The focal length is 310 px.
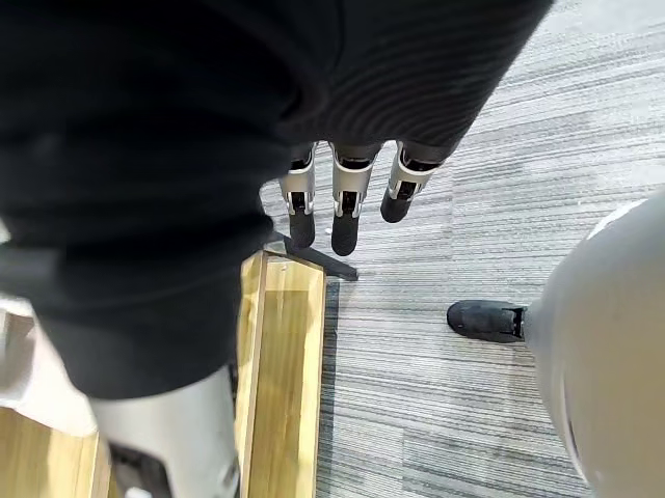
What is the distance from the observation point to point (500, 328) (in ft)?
1.561

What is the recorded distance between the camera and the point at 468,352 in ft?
1.702

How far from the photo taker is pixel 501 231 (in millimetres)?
524

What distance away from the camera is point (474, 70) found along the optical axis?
5.7 cm

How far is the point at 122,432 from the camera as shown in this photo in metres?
0.056

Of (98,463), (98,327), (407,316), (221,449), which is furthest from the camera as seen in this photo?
(407,316)

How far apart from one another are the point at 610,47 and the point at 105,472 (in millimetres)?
867

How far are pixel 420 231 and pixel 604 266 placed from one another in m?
0.455

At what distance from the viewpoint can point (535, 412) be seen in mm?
463

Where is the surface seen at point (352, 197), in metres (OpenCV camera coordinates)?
(0.013, -0.029, 0.140)

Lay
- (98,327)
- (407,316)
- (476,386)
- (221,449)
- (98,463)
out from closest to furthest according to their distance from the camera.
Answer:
(98,327)
(221,449)
(98,463)
(476,386)
(407,316)

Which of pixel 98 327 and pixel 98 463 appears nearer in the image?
pixel 98 327

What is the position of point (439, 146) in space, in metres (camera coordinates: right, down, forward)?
(0.032, -0.032, 0.087)

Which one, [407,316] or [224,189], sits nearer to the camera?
[224,189]

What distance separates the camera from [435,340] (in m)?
0.546

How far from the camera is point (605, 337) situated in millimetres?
136

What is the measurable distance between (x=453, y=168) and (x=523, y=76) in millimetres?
194

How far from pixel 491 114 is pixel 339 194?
0.569m

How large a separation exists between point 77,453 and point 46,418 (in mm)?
43

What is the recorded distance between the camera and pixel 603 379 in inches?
5.38

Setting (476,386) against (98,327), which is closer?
(98,327)

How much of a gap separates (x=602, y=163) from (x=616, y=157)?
0.020 meters

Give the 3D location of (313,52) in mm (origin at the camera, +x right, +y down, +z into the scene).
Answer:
(-2, -31, 47)
